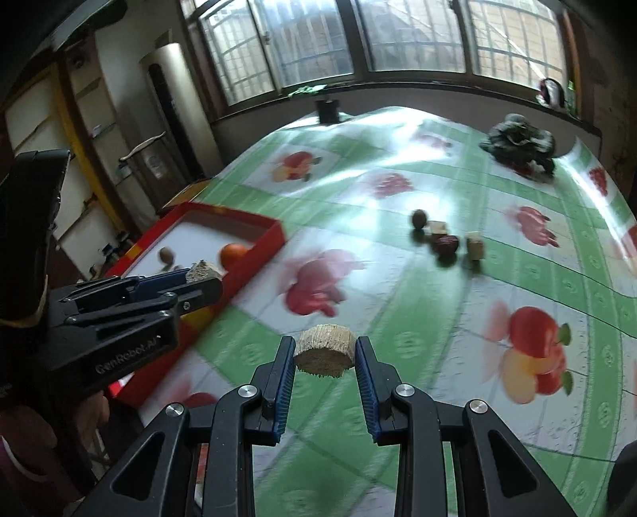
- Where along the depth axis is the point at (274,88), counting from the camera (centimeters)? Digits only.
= 131.9
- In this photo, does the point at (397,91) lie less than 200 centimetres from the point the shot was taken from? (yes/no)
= yes
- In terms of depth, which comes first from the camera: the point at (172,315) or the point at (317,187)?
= point at (172,315)
